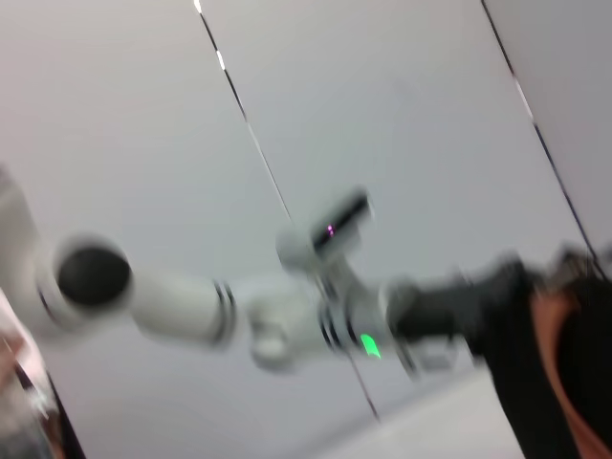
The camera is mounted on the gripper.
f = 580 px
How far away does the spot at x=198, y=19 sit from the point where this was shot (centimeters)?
88.0

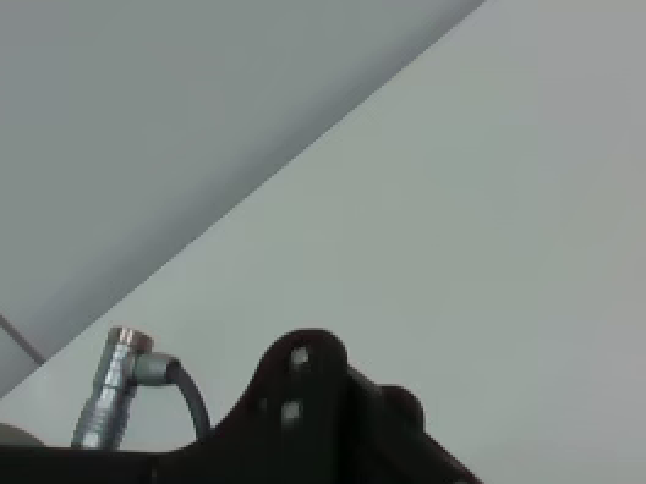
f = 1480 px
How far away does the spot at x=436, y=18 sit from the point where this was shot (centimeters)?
77.2

